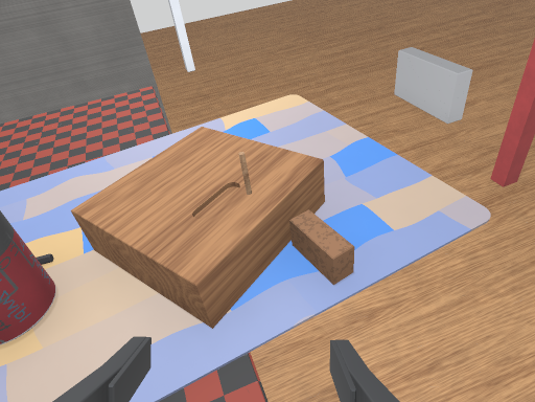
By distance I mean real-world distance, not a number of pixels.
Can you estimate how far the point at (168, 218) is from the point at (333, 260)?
12 cm
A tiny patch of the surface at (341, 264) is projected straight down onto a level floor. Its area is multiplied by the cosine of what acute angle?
90 degrees
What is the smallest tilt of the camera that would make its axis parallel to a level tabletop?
39 degrees
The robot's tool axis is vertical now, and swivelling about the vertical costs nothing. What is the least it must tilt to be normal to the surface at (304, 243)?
90 degrees
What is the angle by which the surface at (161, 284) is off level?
90 degrees
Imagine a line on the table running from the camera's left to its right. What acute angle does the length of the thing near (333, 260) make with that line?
57 degrees
